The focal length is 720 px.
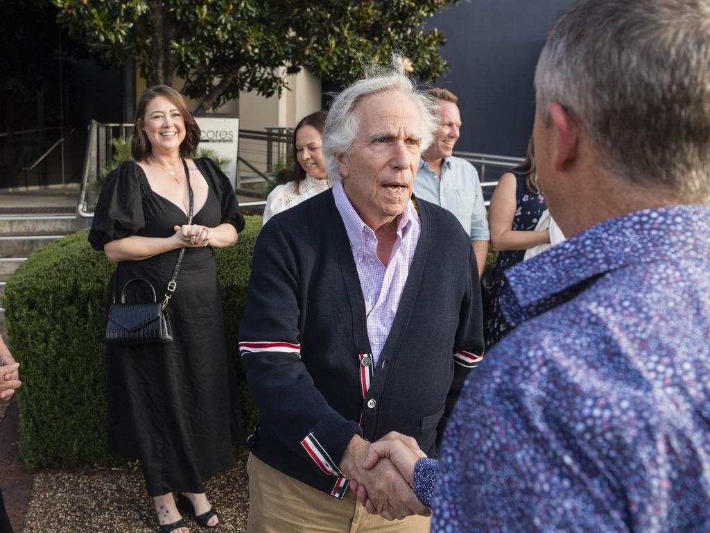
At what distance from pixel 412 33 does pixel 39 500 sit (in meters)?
10.1

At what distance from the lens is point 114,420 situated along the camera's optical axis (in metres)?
4.05

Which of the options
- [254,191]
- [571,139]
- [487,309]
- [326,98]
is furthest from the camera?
[326,98]

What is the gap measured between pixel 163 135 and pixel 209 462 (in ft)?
6.18

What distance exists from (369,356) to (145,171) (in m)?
2.33

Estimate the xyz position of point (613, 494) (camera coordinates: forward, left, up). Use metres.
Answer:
(0.90, -0.33, -0.29)

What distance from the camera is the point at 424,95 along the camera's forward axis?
2.88 meters

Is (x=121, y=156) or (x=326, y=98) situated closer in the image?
(x=121, y=156)

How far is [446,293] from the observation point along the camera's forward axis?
2.31m

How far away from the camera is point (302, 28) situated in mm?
10977

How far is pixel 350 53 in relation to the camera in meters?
10.9

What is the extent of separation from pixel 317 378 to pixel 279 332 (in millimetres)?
207

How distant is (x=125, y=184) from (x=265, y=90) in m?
8.74

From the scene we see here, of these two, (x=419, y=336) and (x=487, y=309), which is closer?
(x=419, y=336)

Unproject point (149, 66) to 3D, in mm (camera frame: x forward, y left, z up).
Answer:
(10961, 3145, 3060)

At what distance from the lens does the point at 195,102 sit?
623 inches

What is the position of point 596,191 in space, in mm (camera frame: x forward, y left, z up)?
(1083, -365, 114)

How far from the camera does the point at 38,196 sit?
42.0 ft

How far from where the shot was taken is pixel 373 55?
37.2ft

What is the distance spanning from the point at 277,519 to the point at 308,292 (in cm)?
75

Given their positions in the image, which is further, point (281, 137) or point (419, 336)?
point (281, 137)

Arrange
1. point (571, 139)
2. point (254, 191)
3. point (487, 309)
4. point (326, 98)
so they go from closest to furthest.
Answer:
point (571, 139)
point (487, 309)
point (254, 191)
point (326, 98)

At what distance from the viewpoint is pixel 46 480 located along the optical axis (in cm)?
455
